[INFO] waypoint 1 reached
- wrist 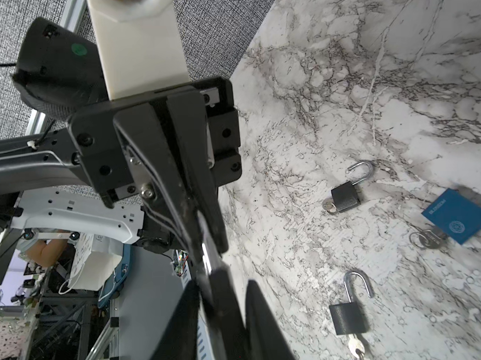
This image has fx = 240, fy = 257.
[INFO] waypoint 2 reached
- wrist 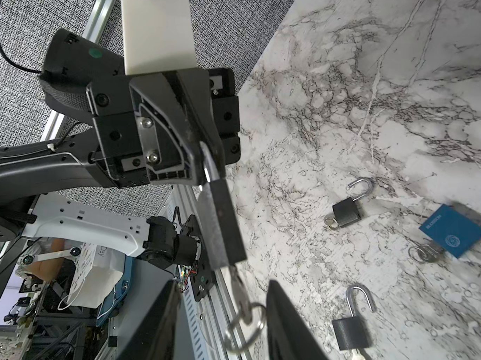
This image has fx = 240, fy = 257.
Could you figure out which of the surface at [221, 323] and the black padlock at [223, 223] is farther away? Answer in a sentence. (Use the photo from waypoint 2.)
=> Ranking the surface at [221, 323] and the black padlock at [223, 223] by depth, the farther comes out as the surface at [221, 323].
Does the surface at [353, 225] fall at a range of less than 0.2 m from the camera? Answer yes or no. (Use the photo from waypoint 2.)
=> No
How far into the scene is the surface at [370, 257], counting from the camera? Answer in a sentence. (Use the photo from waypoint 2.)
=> In camera coordinates, the surface at [370, 257] has a depth of 0.308 m.
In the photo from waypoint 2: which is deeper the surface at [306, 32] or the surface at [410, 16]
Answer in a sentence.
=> Of the surface at [306, 32] and the surface at [410, 16], the camera is farther from the surface at [306, 32].
